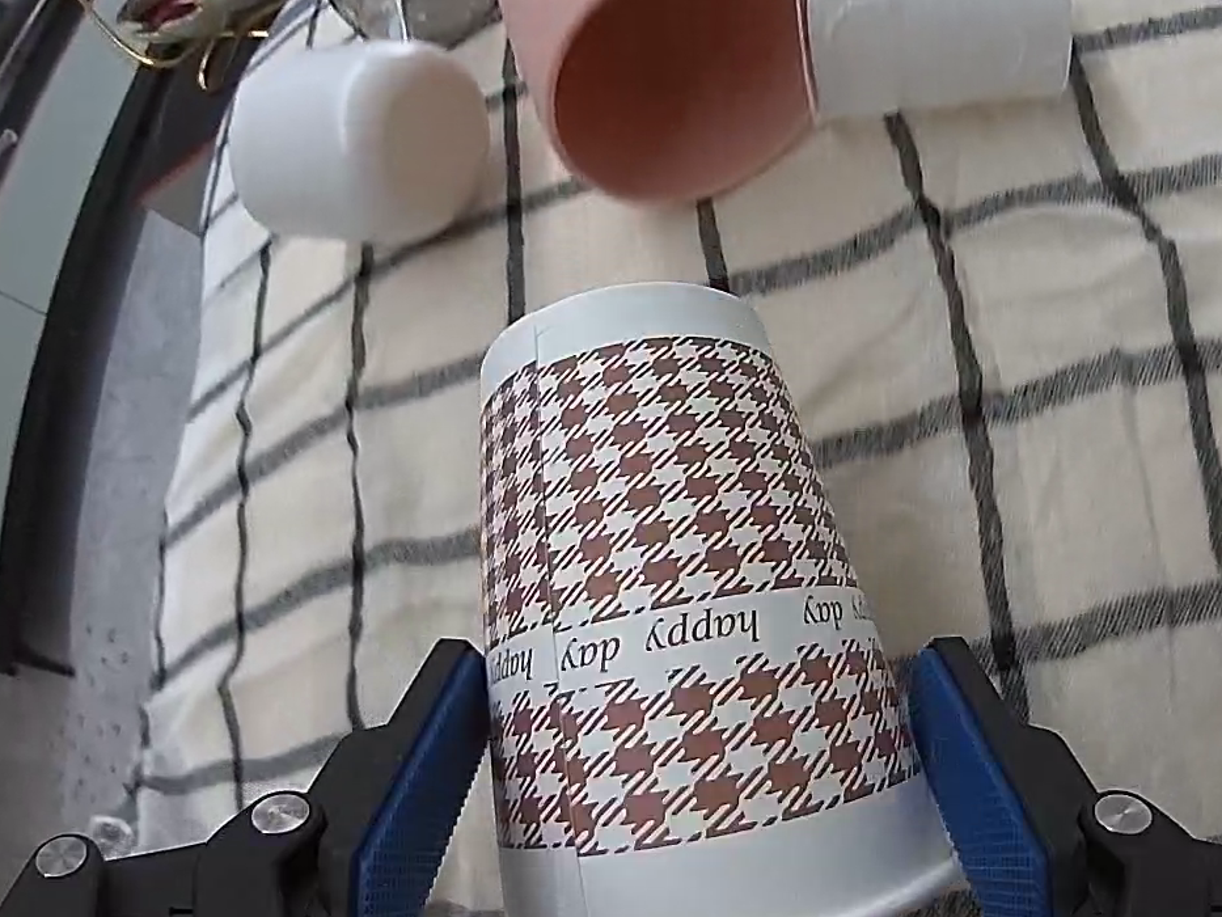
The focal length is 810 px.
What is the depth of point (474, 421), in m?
0.22
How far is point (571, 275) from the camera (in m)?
0.22
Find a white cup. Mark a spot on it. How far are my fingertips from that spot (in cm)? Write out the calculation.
Where the fingertips would meet: at (705, 671), depth ≈ 12.9 cm
White cup: at (705, 773), depth ≈ 8.6 cm
Forward = object depth - fingertip depth = 8.6 - 12.9 = -4.3 cm
Right of the fingertips ≈ 0.0 cm
Down from the fingertips ≈ 0.0 cm
Distance = √(forward² + right² + down²) = √((-4.3)² + 0.0² + 0.0²) = 4.3 cm
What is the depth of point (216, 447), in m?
0.26
